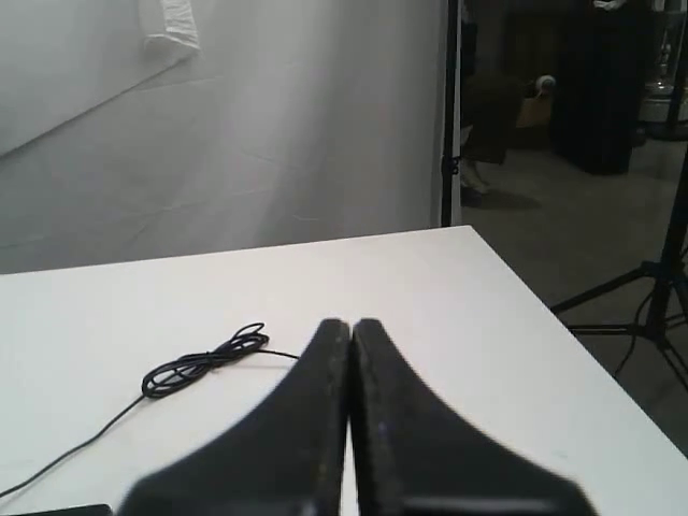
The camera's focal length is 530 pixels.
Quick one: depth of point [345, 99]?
106 cm
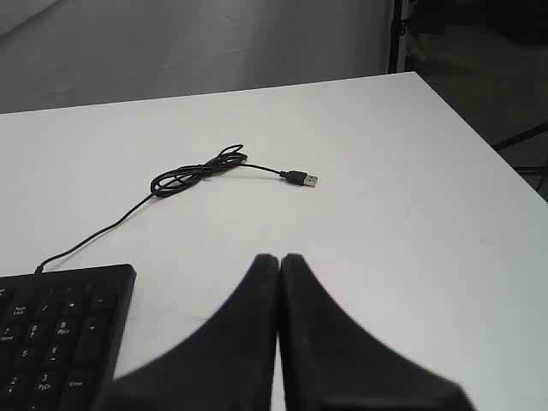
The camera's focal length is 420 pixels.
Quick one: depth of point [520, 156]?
163 cm
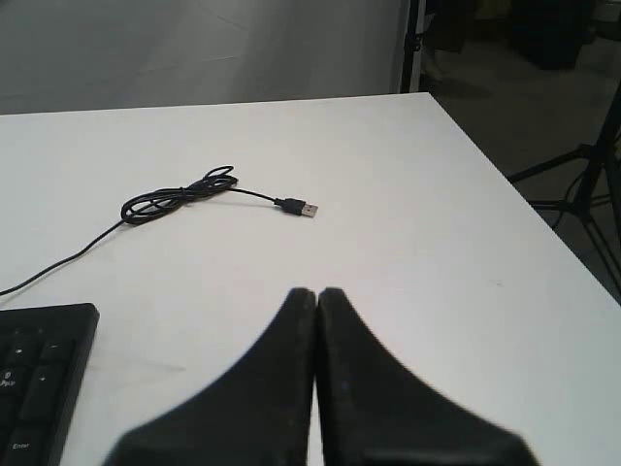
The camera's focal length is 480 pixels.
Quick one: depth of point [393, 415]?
6 cm
